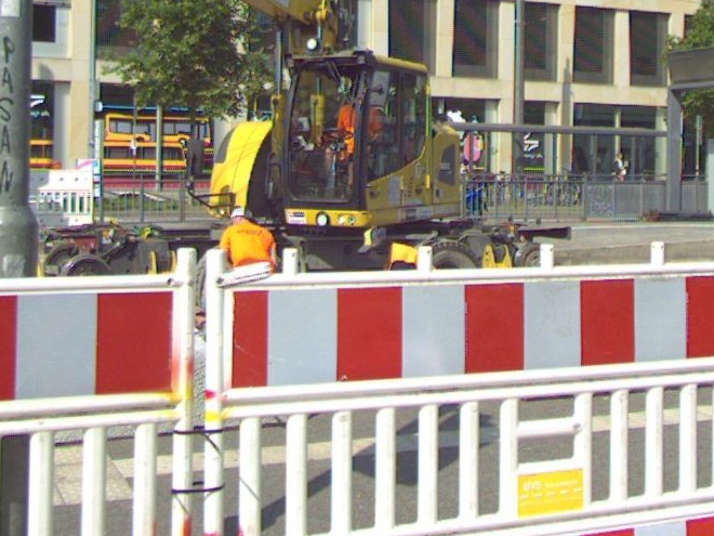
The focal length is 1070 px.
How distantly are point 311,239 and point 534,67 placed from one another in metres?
31.5

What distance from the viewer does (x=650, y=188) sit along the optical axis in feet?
75.6

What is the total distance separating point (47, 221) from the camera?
273cm

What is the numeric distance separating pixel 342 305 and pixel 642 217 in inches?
394

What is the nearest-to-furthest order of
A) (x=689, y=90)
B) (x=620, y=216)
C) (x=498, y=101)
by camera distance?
(x=620, y=216) < (x=689, y=90) < (x=498, y=101)

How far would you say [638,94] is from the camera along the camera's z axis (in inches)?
1714

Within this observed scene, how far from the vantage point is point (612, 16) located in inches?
1686

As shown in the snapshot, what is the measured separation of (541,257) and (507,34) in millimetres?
22929

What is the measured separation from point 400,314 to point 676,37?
32.8m

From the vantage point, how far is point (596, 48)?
43.0 meters

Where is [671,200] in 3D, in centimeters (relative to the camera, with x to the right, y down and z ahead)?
(679, -142, 2320)

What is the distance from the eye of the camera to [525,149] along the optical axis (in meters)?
42.0

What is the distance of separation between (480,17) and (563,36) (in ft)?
11.9

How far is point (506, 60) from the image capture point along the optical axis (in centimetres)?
4094

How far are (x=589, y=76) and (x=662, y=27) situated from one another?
4.05 meters

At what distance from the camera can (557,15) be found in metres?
41.7

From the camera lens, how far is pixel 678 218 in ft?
69.1

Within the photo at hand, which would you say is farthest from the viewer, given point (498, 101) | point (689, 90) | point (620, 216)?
point (498, 101)

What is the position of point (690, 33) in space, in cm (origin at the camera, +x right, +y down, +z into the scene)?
(1122, -757, 3550)

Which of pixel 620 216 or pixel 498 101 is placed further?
pixel 498 101

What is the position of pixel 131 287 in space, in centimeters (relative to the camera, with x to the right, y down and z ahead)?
(-249, 20, 1178)
